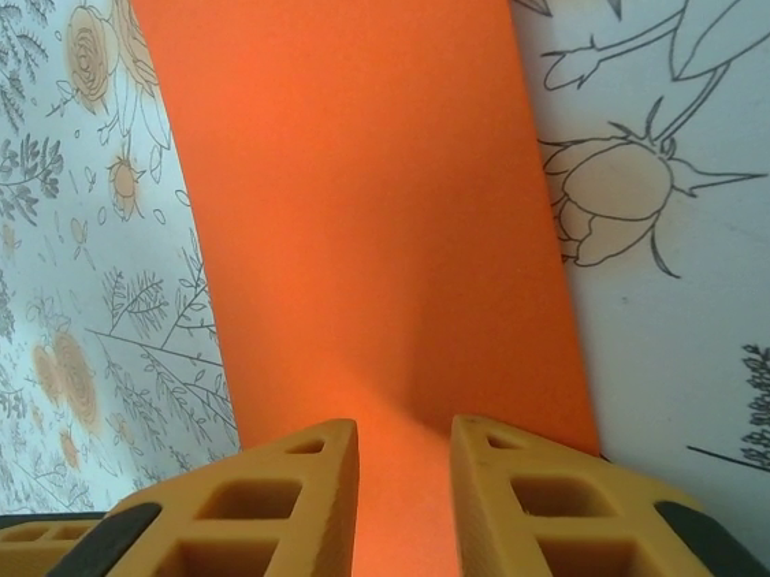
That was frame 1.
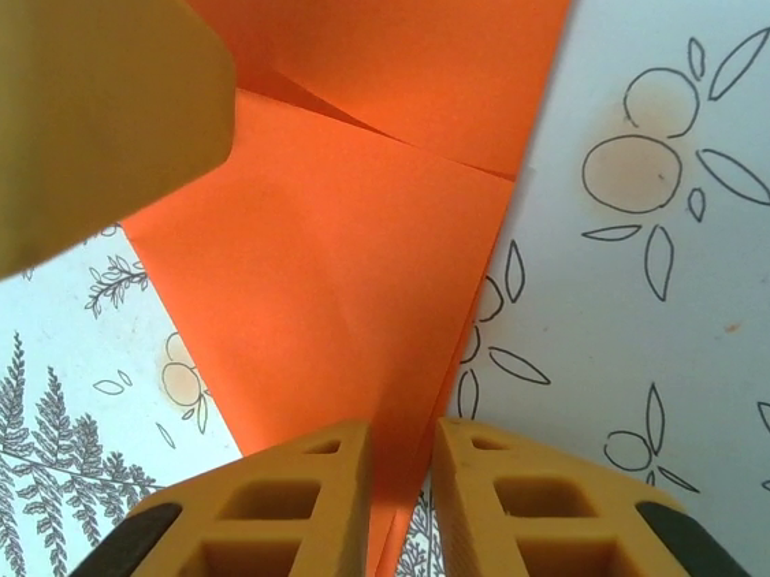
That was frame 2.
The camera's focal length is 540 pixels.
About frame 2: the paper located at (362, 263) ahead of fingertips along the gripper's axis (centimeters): 1.1
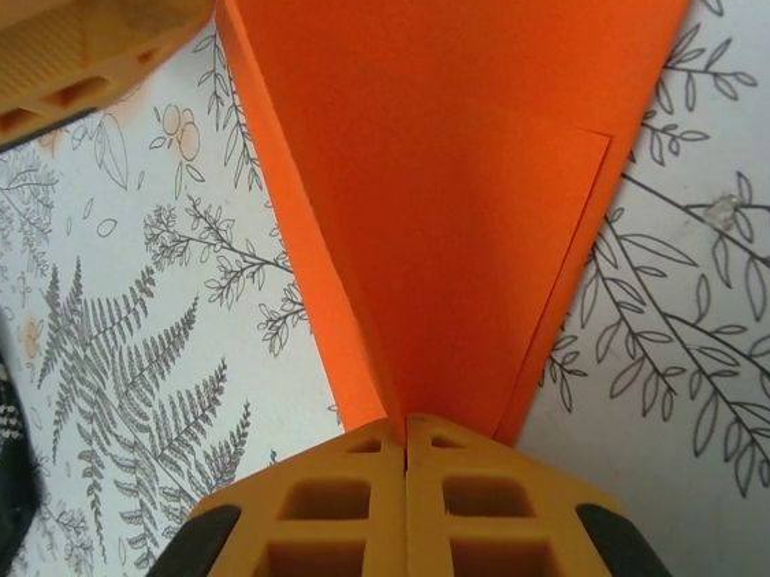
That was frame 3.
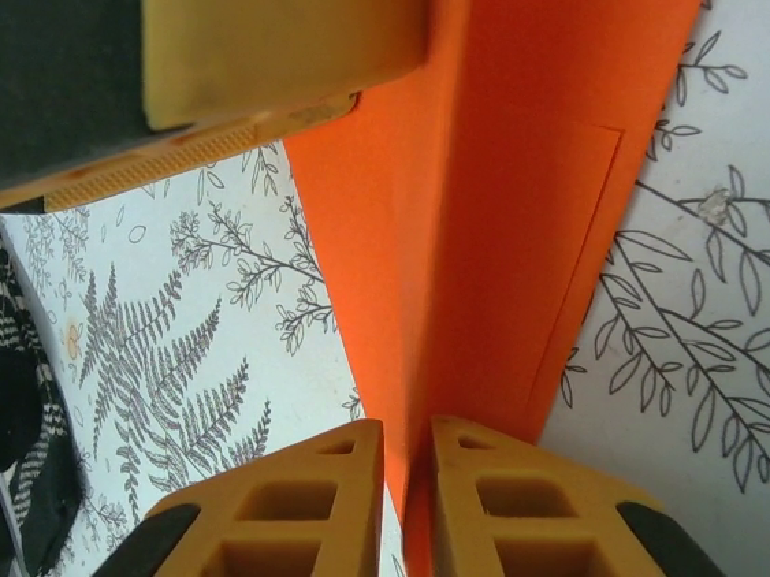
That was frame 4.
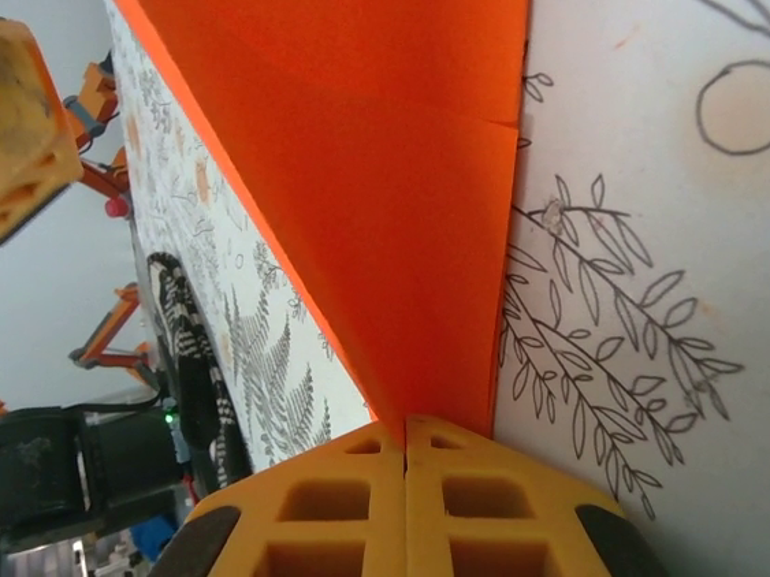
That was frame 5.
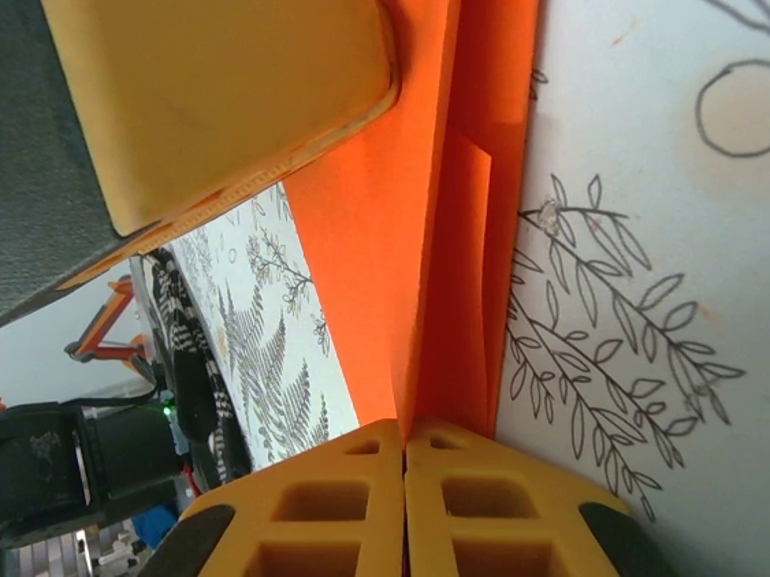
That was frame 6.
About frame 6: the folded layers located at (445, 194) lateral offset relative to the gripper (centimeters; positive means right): +0.5
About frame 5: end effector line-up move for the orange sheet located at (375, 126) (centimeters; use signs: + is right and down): (-0.4, -5.6)
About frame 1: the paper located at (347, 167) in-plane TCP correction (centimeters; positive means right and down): (-1.0, -4.2)
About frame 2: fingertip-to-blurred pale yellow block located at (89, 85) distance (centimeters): 7.2
